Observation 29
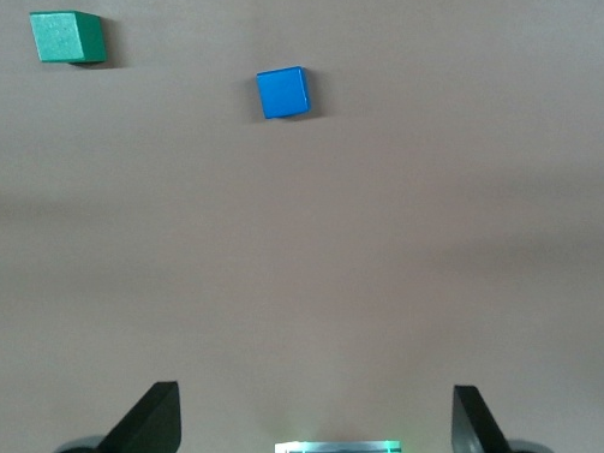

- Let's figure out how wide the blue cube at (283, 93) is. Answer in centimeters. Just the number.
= 5.7
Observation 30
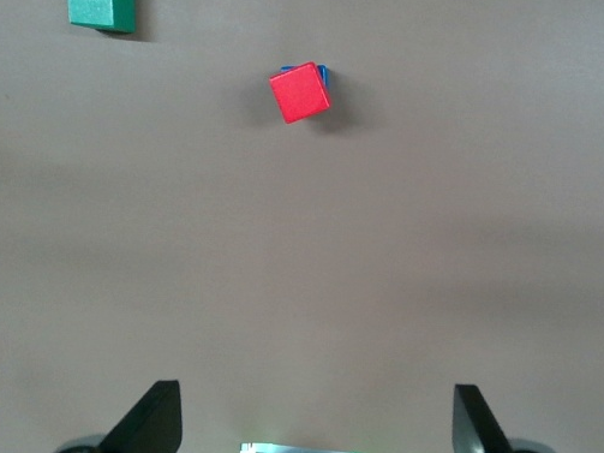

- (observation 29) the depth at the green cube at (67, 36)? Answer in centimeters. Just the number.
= 48.9
